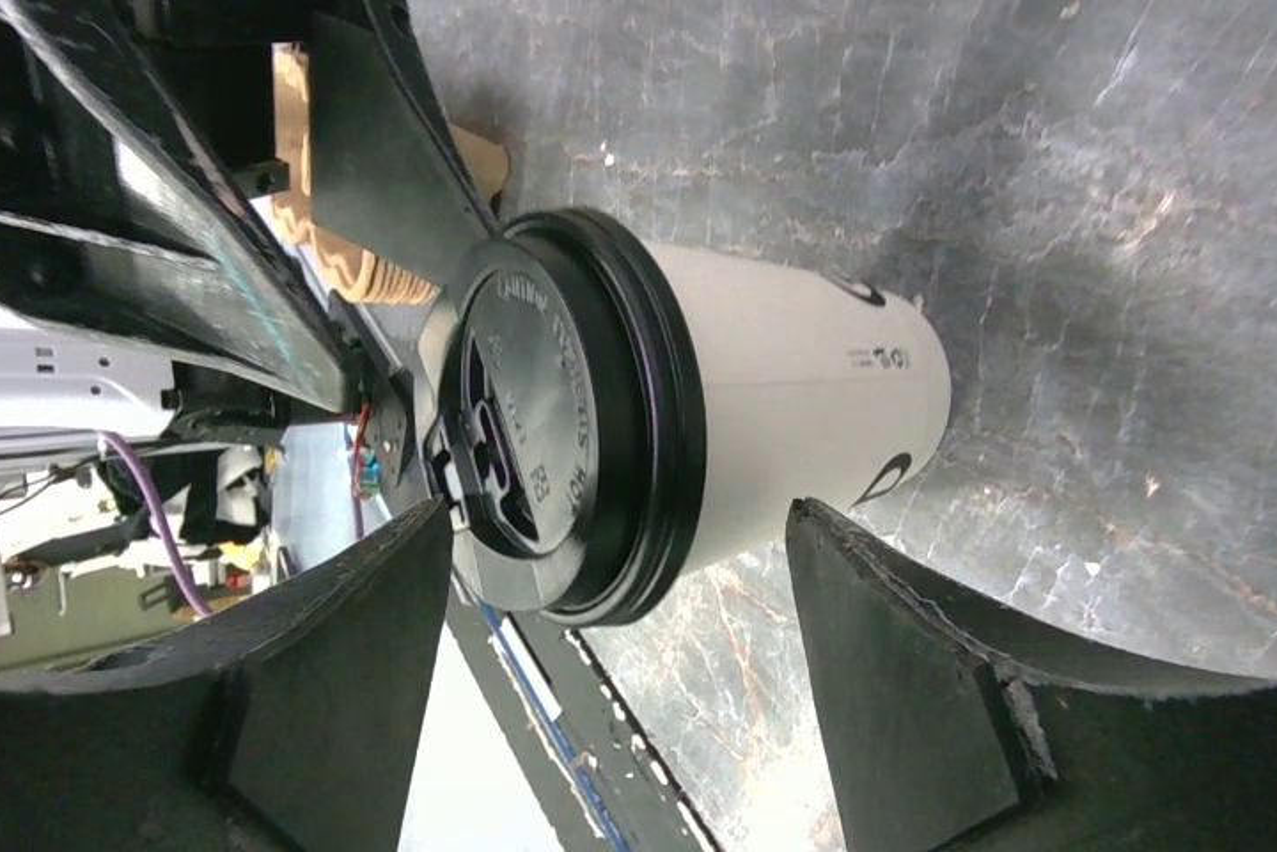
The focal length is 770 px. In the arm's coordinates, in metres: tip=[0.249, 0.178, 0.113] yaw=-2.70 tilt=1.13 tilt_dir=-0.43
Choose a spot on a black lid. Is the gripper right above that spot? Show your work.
Black lid: at (564, 442)
Where the gripper would land: (617, 514)
Gap right in the picture ≈ 0.000 m
Gap up in the picture ≈ 0.016 m
Picture right, in the arm's axes = (cos(yaw), sin(yaw)) = (cos(-2.70), sin(-2.70)) = (-0.904, -0.427)
Picture up, in the arm's axes = (-sin(yaw), cos(yaw)) = (0.427, -0.904)
Move = gap right × picture right + gap up × picture up = 0.000 × (-0.904, -0.427) + 0.016 × (0.427, -0.904) = (0.007, -0.014) m
Target = tip + move = (0.249, 0.178) + (0.007, -0.014) = (0.256, 0.164) m
Distance to move = √(0.007² + (-0.014)²) = 0.016 m
Lined up (within 0.02 m)? 0.016 < 0.02, so yes
